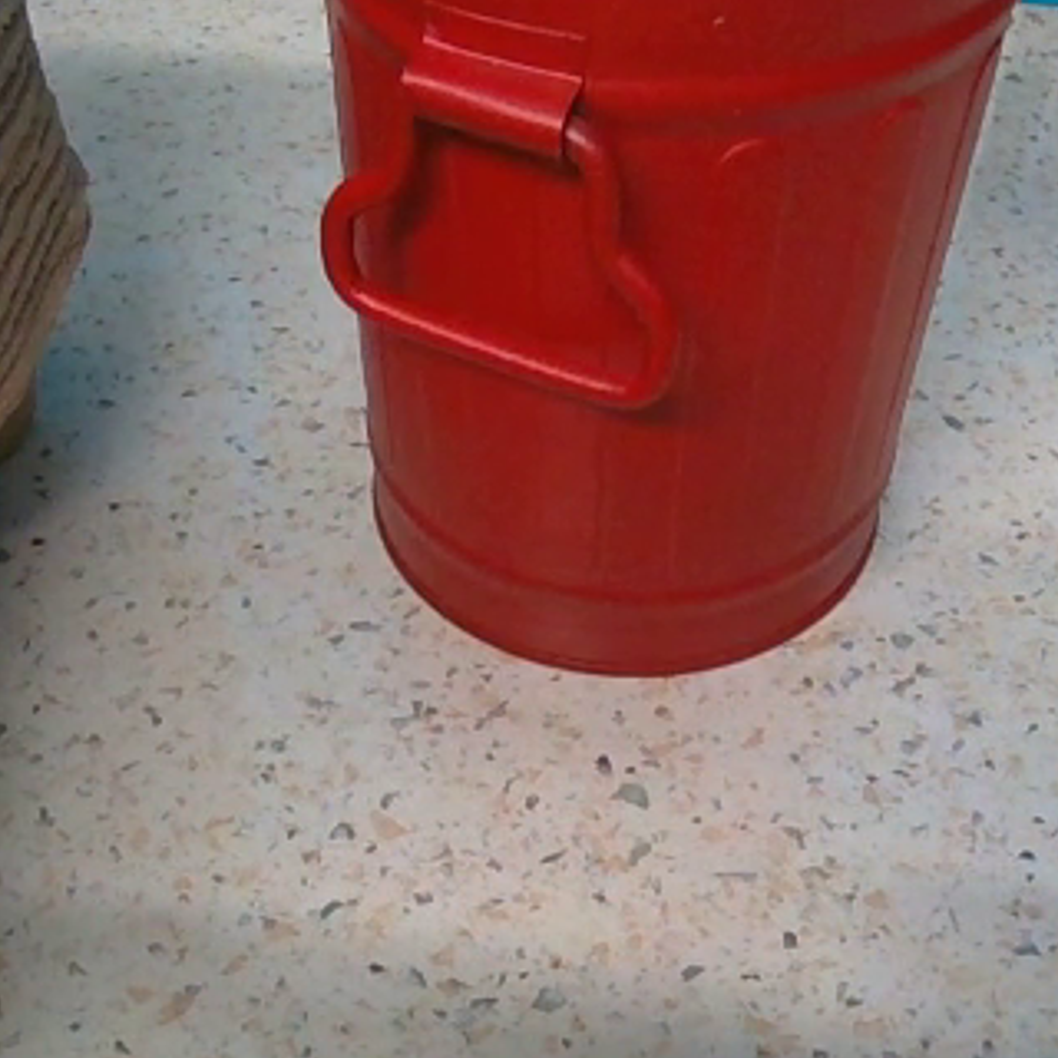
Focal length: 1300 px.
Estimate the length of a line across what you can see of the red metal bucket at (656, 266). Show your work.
Actual size ≈ 8.0 cm
Opposite edges: (335, 287), (934, 287)
Apparent size = 934 - 335 = 599 px
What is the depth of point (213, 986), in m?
0.176
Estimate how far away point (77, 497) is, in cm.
23.3
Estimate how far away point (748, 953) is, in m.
0.180
